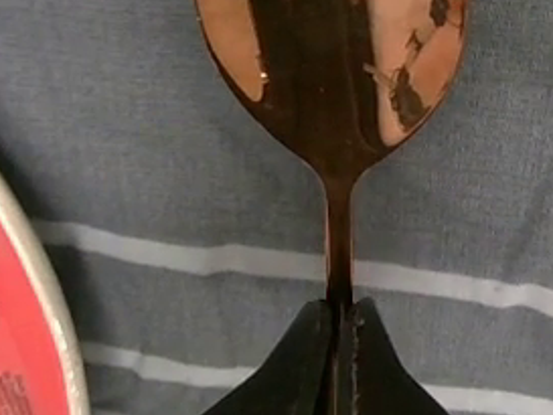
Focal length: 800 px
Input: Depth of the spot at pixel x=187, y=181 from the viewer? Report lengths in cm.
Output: 15.5cm.
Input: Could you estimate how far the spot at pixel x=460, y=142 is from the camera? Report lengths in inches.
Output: 5.5in.
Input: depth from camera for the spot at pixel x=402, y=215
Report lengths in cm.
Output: 14.9cm.
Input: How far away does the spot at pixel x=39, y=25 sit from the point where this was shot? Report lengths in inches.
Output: 5.8in.
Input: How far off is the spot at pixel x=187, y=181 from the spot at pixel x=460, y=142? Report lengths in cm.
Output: 5.2cm.
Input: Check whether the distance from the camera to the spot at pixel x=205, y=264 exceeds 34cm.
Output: No.
